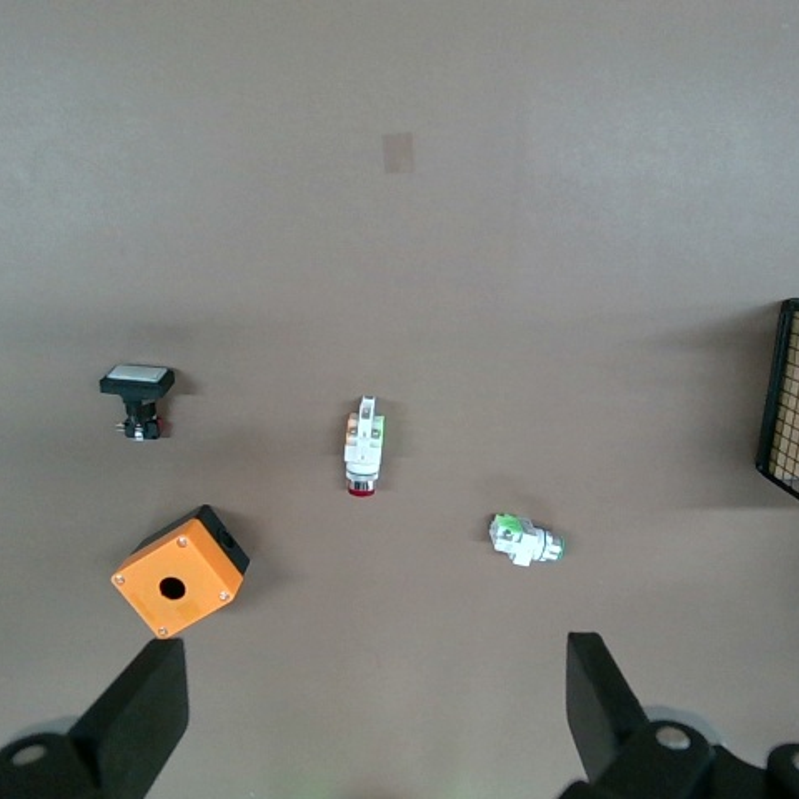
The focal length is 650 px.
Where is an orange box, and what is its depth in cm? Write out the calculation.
Position in the image: (180, 573)
Endpoints: (157, 537), (209, 614)
Size in the image = sqrt((209 - 157)^2 + (614 - 537)^2) = 93 px
Actual size: about 7.8 cm
Depth = focal length * actual size / size in the image = 650 * 7.8 / 93 = 54.5 cm
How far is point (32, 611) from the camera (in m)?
0.608
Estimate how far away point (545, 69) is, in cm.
49.3
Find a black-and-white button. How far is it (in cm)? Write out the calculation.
Position in the image: (138, 401)
Endpoints: (131, 438), (138, 365)
Size in the image = sqrt((138 - 131)^2 + (438 - 365)^2) = 73 px
Actual size: about 6.3 cm
Depth = focal length * actual size / size in the image = 650 * 6.3 / 73 = 56.1 cm
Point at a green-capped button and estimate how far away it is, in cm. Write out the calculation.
Position in the image: (525, 538)
Endpoints: (488, 524), (556, 560)
Size in the image = sqrt((556 - 488)^2 + (560 - 524)^2) = 77 px
Actual size: about 6.7 cm
Depth = focal length * actual size / size in the image = 650 * 6.7 / 77 = 56.6 cm
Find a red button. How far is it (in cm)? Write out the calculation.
Position in the image: (362, 450)
Endpoints: (359, 495), (368, 396)
Size in the image = sqrt((368 - 359)^2 + (495 - 396)^2) = 99 px
Actual size: about 8.5 cm
Depth = focal length * actual size / size in the image = 650 * 8.5 / 99 = 55.8 cm
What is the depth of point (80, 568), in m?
0.597
